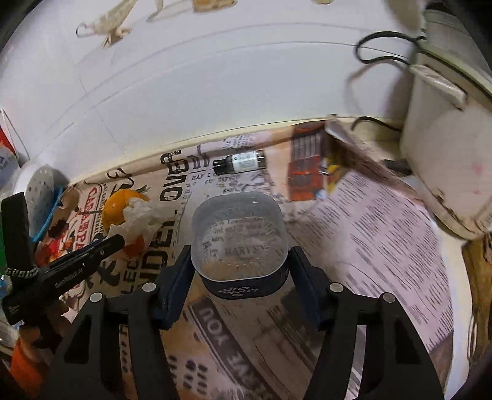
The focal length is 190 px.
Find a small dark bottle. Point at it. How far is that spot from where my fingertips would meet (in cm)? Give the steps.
Where the fingertips would meet: at (242, 255), depth ≈ 12.9 cm
Small dark bottle: at (253, 160), depth ≈ 26.2 cm
Forward = object depth - fingertip depth = 26.2 - 12.9 = 13.3 cm
Right of the fingertips ≈ 1.8 cm
Down from the fingertips ≈ -9.7 cm
Total distance = √(forward² + right² + down²) = √(13.3² + 1.8² + (-9.7)²) = 16.6 cm
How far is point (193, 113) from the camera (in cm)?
27.6
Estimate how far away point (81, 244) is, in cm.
25.7
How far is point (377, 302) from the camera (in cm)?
6.0
